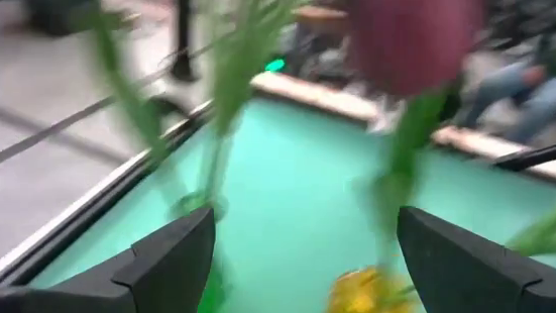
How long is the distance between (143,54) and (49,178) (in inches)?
68.26

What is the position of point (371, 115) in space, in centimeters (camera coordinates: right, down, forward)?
(19.6, -8.5, 68.2)

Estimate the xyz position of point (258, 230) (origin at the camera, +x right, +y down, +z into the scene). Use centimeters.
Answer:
(-2.4, 9.2, 40.4)

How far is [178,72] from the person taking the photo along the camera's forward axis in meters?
2.689

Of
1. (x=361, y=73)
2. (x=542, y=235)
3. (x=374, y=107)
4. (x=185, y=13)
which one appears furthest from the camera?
(x=185, y=13)

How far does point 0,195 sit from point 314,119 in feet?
5.252

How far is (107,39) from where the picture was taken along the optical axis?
0.409ft

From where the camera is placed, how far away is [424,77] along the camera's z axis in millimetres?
91

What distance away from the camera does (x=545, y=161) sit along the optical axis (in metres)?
0.537

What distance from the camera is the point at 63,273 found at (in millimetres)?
320

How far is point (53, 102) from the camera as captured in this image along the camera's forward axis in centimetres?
215.7

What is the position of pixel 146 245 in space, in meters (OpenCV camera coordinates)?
(-0.030, 0.020, 0.073)

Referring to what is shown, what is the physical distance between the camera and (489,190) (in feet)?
1.770

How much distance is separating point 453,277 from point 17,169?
81.12 inches

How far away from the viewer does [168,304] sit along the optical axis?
0.227ft

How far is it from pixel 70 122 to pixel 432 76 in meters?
2.339

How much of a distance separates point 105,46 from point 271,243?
1.011 feet

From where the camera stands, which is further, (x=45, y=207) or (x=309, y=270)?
(x=45, y=207)

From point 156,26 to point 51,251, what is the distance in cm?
369.5

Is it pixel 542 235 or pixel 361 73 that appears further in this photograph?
pixel 542 235

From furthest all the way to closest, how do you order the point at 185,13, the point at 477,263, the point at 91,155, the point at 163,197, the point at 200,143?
the point at 185,13 > the point at 91,155 > the point at 200,143 > the point at 163,197 > the point at 477,263

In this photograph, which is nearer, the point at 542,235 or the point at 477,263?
the point at 477,263

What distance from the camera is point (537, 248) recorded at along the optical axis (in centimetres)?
16.7
